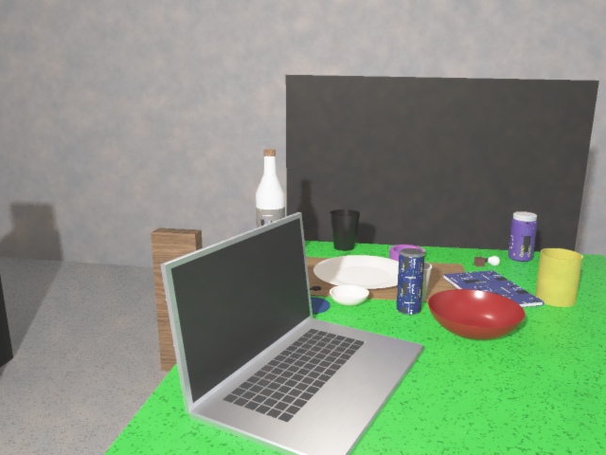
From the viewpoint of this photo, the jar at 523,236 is 53.7 in away.
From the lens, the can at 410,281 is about 40.5 in away.
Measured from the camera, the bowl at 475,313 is 40.7 in away.
